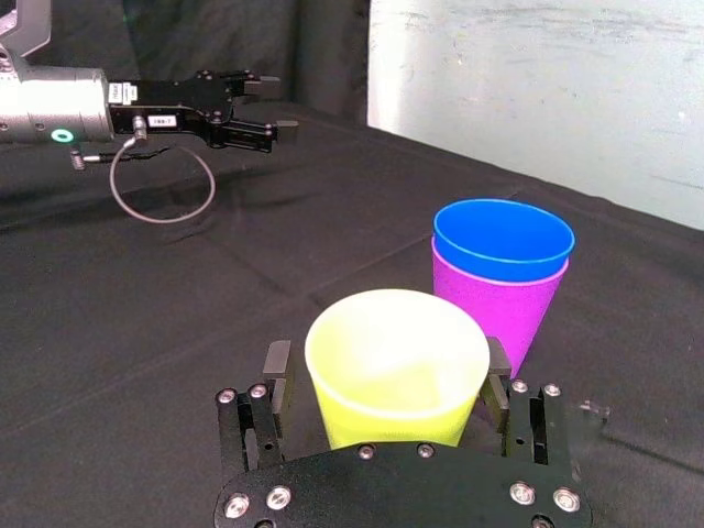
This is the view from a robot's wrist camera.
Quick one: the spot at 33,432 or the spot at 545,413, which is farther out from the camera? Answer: spot at 33,432
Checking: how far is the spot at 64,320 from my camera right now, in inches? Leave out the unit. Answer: 11.4
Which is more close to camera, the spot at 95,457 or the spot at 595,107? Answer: spot at 95,457
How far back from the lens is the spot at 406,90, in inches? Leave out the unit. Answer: 38.1
